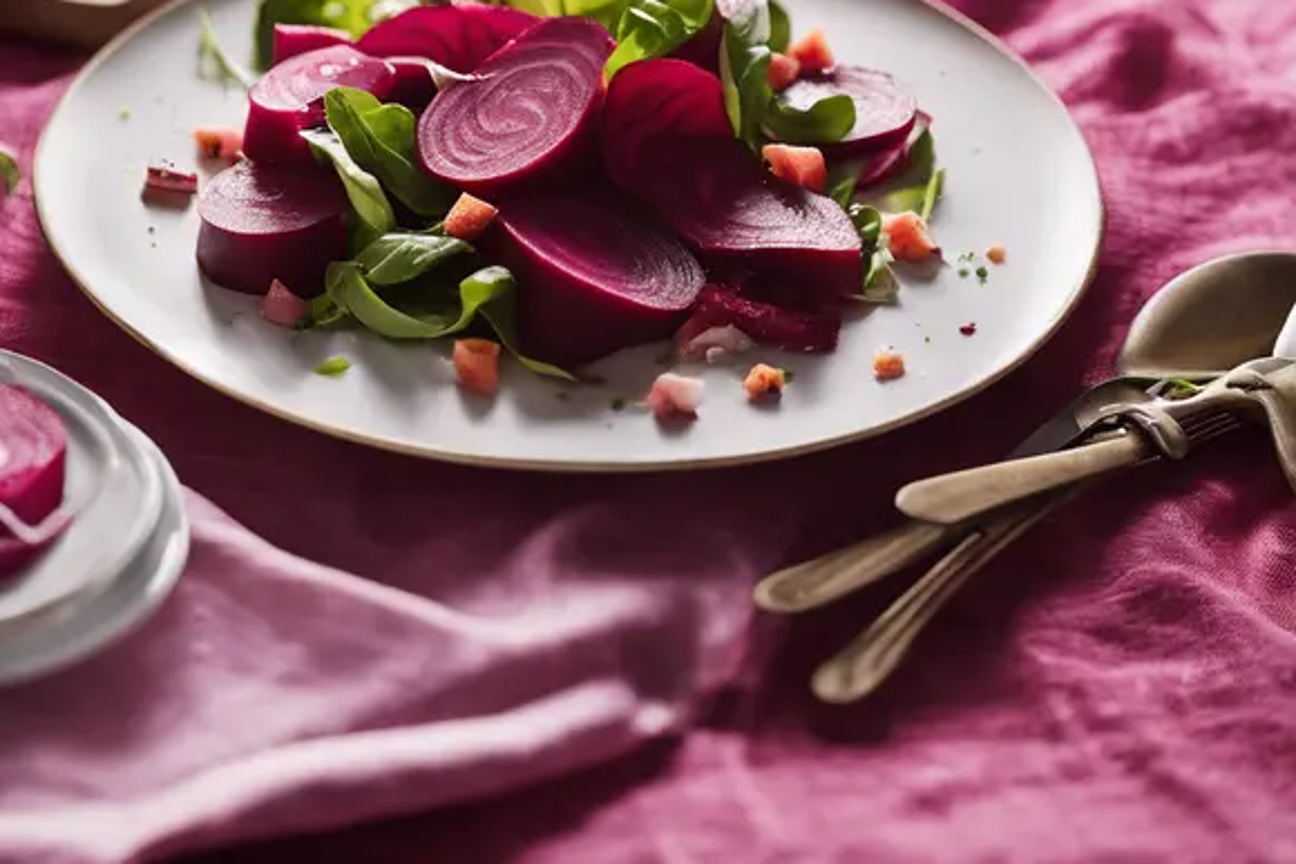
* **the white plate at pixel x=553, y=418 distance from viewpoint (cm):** 80.0
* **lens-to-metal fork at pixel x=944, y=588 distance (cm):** 76.9
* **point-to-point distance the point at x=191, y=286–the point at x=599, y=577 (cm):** 13.6
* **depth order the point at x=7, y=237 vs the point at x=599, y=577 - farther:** point at x=7, y=237
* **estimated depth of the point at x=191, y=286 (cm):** 84.6
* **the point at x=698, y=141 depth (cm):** 84.8
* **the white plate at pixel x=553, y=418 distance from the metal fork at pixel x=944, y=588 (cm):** 10.2
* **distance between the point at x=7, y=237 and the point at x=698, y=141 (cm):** 19.6
